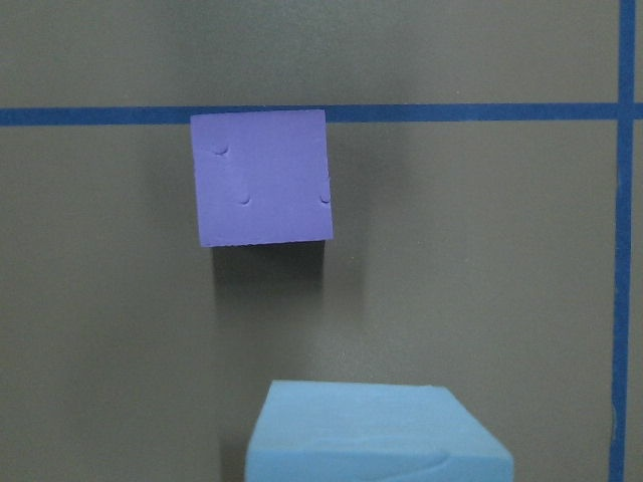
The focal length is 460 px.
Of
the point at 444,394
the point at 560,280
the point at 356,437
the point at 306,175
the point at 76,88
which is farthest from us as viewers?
the point at 560,280

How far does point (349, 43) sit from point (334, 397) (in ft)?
0.66

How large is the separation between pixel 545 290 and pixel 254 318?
0.18m

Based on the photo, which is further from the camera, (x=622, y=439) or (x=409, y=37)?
(x=622, y=439)

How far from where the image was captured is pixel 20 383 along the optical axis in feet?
0.89

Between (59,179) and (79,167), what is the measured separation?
13 mm

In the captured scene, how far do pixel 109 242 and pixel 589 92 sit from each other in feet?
0.98

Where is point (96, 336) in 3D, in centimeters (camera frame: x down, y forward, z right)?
(5.7, 27.2, -13.2)

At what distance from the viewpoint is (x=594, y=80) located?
0.28 m

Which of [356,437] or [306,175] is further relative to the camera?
[306,175]

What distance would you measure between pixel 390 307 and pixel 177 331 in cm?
12.8

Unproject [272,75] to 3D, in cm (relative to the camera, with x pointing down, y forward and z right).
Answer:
(-9.4, 26.6, -2.8)

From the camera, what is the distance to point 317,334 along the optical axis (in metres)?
0.28

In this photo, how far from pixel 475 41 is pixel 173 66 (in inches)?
6.92

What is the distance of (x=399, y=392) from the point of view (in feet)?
0.57

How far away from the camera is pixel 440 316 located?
0.28 metres

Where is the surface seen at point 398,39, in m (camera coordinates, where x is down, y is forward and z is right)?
(-0.116, 0.269, 0.045)

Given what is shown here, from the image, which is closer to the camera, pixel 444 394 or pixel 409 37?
pixel 444 394

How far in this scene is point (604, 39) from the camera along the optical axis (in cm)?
27.6

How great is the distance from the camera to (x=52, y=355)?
27.1 cm

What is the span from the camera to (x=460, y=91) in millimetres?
273

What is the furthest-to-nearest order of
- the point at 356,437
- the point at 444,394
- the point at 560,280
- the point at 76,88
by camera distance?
the point at 560,280, the point at 76,88, the point at 444,394, the point at 356,437

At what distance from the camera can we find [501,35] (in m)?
0.27
